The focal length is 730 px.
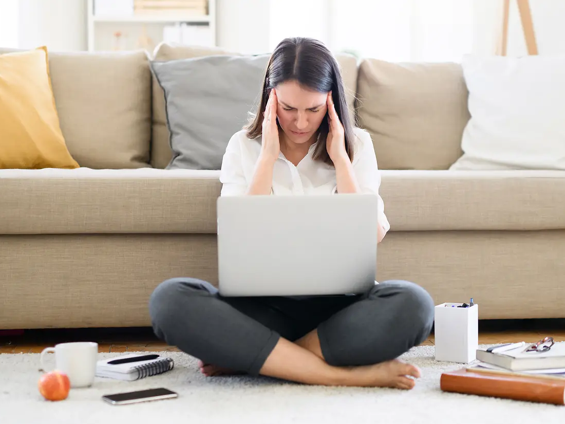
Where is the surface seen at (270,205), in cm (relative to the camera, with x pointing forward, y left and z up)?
(140, 2, 1)

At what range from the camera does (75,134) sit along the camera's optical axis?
2.57 m

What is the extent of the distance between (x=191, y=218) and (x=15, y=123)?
0.78 m

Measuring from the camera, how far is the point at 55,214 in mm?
1946

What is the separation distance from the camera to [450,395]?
4.81 feet

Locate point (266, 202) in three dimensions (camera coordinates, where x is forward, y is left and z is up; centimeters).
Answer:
(140, 3, 2)

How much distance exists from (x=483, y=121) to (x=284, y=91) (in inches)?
45.8

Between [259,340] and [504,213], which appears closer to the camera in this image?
[259,340]

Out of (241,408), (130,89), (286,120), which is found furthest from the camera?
(130,89)

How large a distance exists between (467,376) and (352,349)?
24 cm

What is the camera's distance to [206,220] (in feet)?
6.53

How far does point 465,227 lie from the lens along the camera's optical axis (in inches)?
81.4

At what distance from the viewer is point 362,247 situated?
4.70ft

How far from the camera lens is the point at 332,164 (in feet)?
6.02

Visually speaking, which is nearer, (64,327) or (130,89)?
(64,327)

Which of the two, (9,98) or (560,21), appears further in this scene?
(560,21)

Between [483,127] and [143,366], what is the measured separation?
1.56 metres

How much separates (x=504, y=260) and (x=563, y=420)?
2.77 feet

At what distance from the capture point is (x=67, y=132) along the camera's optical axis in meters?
2.57

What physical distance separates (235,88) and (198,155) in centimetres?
28

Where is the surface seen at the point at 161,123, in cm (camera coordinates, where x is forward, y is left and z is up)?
(267, 45, 33)

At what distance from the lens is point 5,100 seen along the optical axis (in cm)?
236

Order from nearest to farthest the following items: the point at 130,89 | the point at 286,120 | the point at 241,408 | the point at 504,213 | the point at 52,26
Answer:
1. the point at 241,408
2. the point at 286,120
3. the point at 504,213
4. the point at 130,89
5. the point at 52,26
